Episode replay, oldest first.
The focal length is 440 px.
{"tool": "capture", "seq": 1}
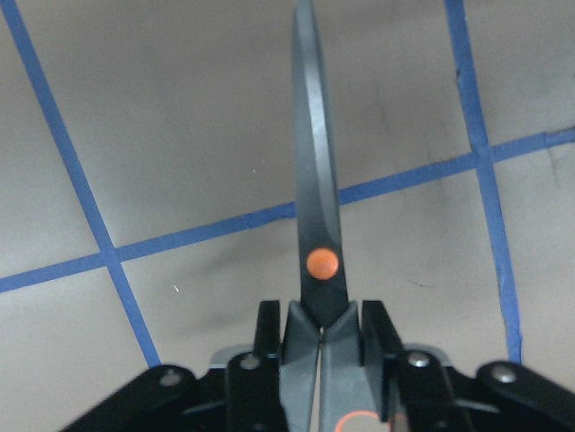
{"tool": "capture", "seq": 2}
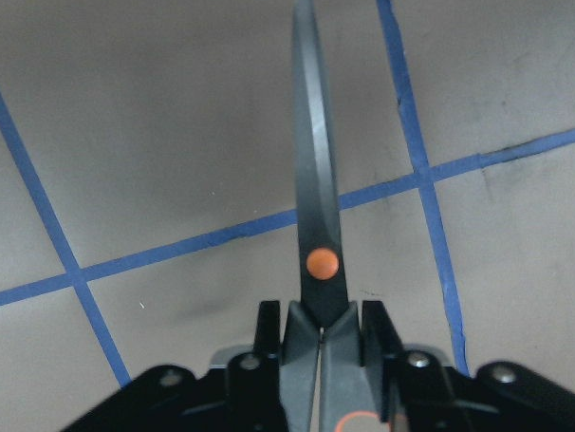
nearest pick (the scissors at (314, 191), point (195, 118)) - The scissors at (314, 191)
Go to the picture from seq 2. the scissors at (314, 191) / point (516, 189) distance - 19.9 centimetres
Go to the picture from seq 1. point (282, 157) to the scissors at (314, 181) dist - 12.7 centimetres
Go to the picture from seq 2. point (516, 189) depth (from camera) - 28.3 centimetres
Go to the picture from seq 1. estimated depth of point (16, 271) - 28.7 centimetres
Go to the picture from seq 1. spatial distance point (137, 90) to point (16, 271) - 14.4 centimetres
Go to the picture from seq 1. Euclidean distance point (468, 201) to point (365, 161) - 6.6 centimetres
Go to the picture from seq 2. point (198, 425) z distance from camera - 9.1 centimetres
